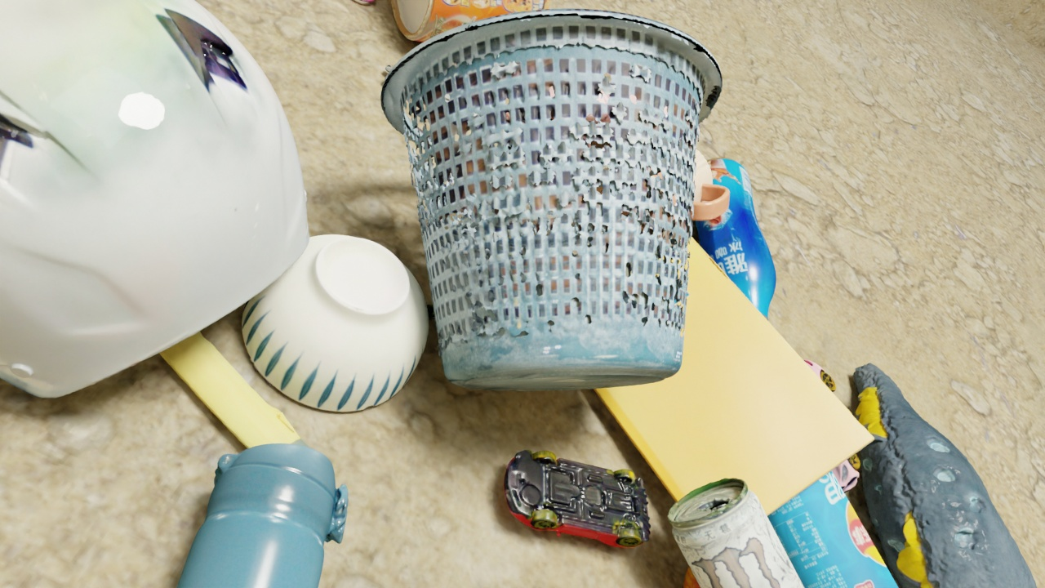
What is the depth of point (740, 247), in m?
0.686
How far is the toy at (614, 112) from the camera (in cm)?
75.9
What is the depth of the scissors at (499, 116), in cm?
69.5
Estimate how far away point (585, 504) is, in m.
0.471
